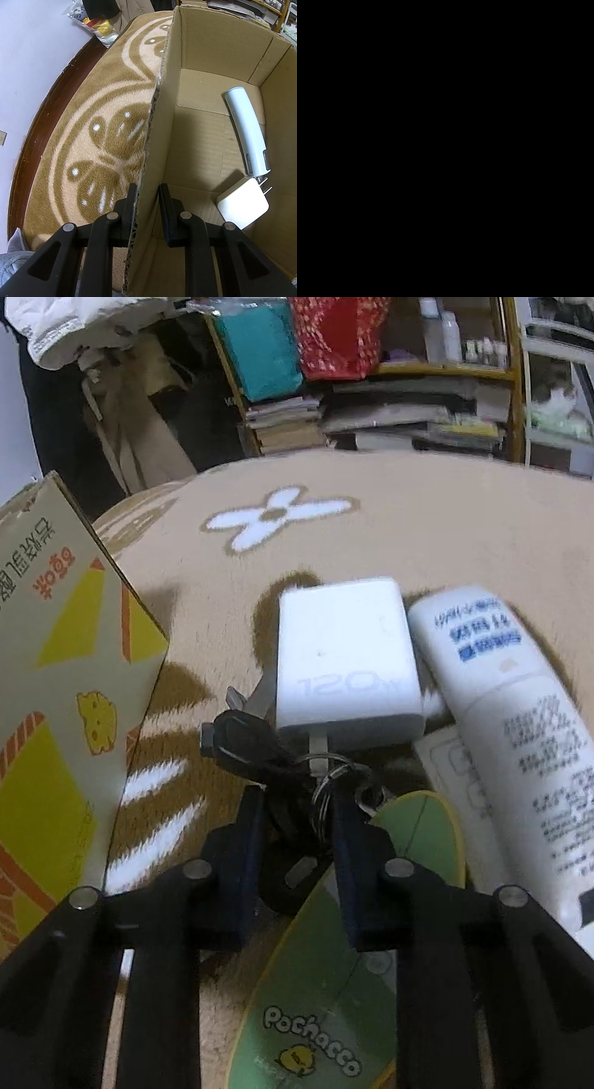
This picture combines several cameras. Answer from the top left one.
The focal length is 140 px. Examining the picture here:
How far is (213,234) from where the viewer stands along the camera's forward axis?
63 millimetres

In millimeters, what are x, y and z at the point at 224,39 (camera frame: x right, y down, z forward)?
(87, -126, 114)

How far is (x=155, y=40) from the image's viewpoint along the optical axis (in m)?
0.245

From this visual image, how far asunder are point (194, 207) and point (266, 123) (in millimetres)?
153

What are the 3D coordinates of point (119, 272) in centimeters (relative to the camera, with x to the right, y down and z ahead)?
(-4.2, 17.8, 14.8)

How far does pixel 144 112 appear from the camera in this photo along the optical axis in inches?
8.05

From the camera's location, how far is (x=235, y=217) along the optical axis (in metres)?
0.117

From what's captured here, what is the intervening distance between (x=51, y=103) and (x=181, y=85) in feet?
3.262

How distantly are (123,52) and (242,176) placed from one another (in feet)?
1.014

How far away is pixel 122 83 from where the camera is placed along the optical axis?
0.227m

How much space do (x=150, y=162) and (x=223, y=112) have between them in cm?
14.6

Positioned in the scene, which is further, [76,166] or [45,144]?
[45,144]

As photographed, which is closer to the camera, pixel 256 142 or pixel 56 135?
pixel 256 142

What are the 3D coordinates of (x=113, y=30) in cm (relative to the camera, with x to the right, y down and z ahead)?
(-22.8, -78.4, 69.7)

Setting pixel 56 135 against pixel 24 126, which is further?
pixel 24 126

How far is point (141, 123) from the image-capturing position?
0.200 metres

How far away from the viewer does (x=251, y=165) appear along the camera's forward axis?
0.135 metres

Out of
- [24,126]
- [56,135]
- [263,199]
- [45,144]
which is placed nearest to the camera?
[263,199]

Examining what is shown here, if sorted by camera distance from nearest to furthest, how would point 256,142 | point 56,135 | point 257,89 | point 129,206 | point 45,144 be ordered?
point 129,206
point 256,142
point 257,89
point 56,135
point 45,144

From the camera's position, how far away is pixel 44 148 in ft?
2.762

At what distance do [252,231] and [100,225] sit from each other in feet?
0.598

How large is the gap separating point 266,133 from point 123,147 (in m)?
0.204

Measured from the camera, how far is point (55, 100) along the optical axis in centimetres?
83.6
